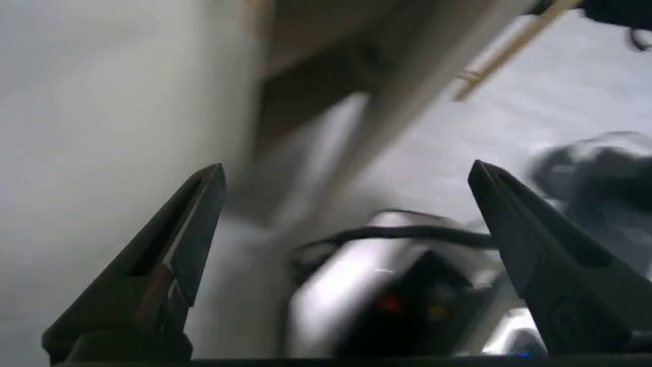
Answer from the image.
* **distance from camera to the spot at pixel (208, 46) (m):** 0.26
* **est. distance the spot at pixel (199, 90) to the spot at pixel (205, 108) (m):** 0.03
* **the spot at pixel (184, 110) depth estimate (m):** 0.31
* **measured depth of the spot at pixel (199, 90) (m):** 0.30
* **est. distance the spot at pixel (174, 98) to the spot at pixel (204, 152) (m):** 0.10
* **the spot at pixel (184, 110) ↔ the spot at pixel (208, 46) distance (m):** 0.07
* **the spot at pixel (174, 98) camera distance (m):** 0.29
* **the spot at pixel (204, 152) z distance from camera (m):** 0.38
